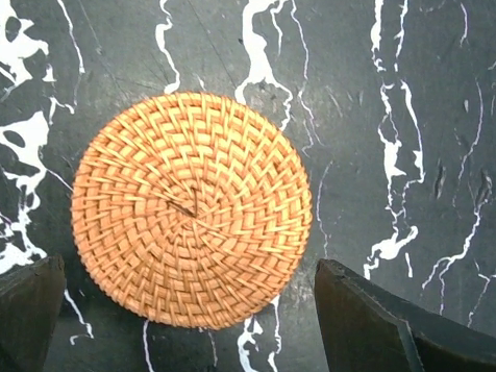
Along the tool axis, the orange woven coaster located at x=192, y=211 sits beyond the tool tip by 3.6 cm.
